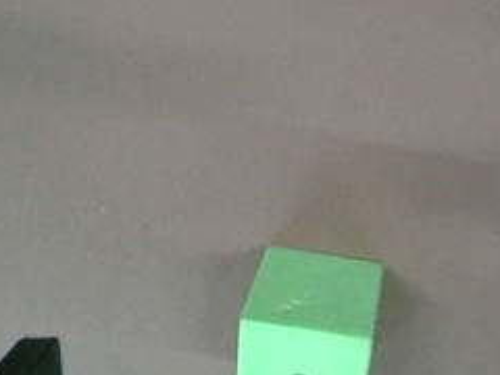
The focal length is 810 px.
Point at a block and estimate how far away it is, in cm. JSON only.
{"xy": [309, 313], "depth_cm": 37.4}
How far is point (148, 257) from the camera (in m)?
0.431
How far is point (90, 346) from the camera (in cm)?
45.8
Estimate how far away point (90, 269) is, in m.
0.438
